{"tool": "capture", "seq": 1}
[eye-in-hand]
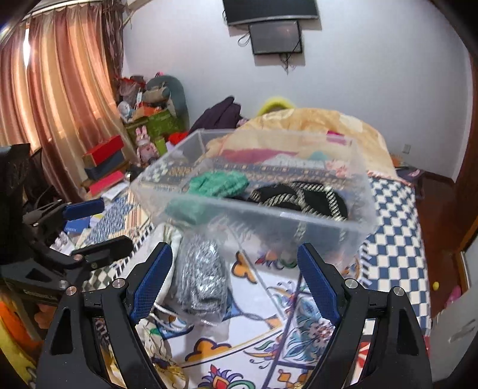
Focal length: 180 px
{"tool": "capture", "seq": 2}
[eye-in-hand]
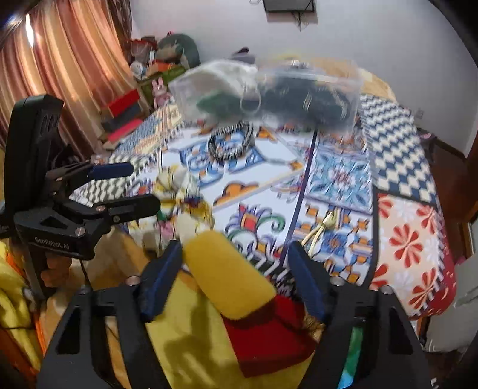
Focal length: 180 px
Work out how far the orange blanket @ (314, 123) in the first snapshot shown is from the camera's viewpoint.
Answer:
Measured from the camera, the orange blanket @ (314, 123) in the first snapshot shown is 689 mm away.
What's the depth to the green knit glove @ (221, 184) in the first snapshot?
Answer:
The estimated depth of the green knit glove @ (221, 184) in the first snapshot from the camera is 249 mm.
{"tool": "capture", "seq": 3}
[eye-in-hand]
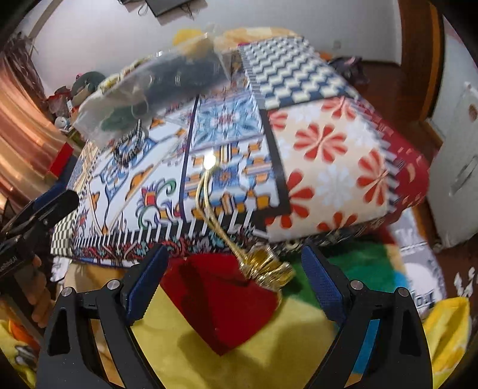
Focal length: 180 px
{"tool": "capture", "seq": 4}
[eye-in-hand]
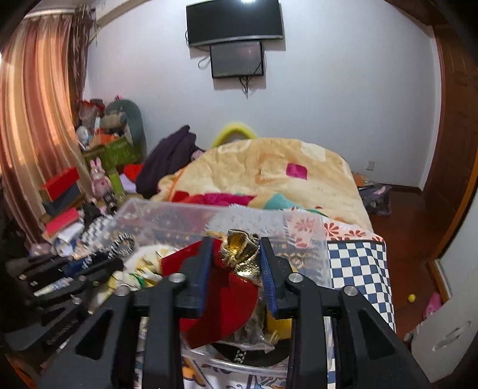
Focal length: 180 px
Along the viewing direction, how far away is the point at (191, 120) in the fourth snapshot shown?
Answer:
The point at (191, 120) in the fourth snapshot shown has a depth from the camera of 1489 mm.
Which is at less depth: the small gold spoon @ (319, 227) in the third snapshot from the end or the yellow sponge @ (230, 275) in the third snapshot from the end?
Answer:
When the small gold spoon @ (319, 227) in the third snapshot from the end and the yellow sponge @ (230, 275) in the third snapshot from the end are compared by distance to the camera, the closer is the yellow sponge.
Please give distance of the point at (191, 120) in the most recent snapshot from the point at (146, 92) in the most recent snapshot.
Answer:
The point at (146, 92) in the most recent snapshot lies at a distance from the point at (191, 120) in the most recent snapshot of about 555 mm.
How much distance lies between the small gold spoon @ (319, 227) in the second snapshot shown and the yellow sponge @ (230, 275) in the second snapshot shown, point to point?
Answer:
In the real scene, the small gold spoon @ (319, 227) in the second snapshot shown and the yellow sponge @ (230, 275) in the second snapshot shown are separated by 76 mm, point to point.
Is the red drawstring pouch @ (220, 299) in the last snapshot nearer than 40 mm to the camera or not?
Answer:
No.
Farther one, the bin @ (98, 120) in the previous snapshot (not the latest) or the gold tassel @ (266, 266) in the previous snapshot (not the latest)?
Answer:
Of the bin @ (98, 120) in the previous snapshot (not the latest) and the gold tassel @ (266, 266) in the previous snapshot (not the latest), the one farther from the camera is the bin.
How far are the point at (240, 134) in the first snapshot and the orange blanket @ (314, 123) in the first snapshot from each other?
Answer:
The segment joining the point at (240, 134) in the first snapshot and the orange blanket @ (314, 123) in the first snapshot has a length of 573 mm.
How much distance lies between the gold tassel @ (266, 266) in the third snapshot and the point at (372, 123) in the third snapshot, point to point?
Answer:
From the gold tassel @ (266, 266) in the third snapshot to the point at (372, 123) in the third snapshot it is 138 mm.
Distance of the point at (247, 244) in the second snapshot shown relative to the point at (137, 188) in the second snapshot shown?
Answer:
Straight-line distance, the point at (137, 188) in the second snapshot shown to the point at (247, 244) in the second snapshot shown: 162 mm.
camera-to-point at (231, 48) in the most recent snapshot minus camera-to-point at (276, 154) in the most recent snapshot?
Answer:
The depth gap between the point at (276, 154) in the most recent snapshot and the farther point at (231, 48) in the most recent snapshot is 311 mm.
